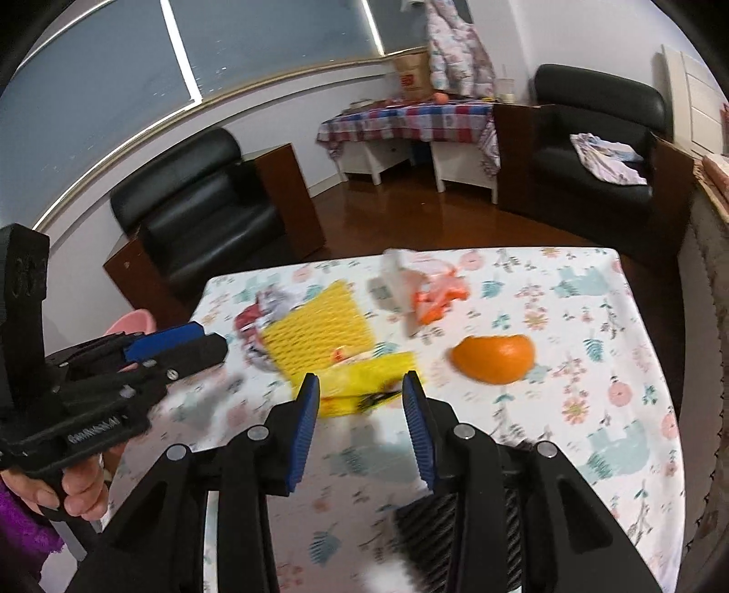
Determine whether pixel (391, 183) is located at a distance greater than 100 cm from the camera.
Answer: yes
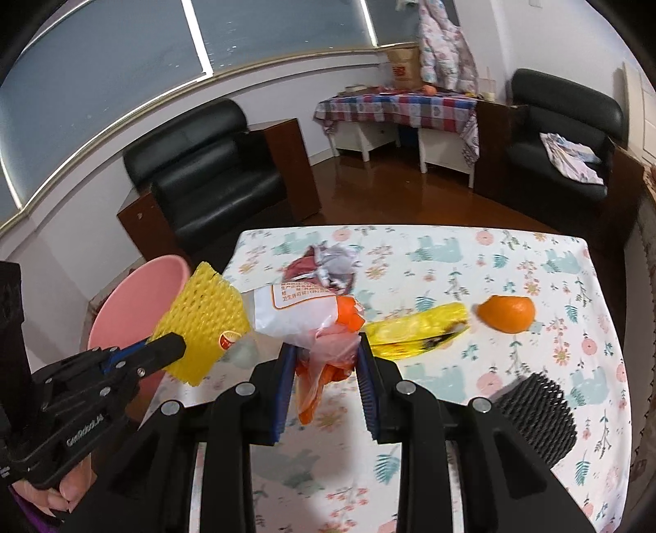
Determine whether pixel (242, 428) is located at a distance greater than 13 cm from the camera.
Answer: no
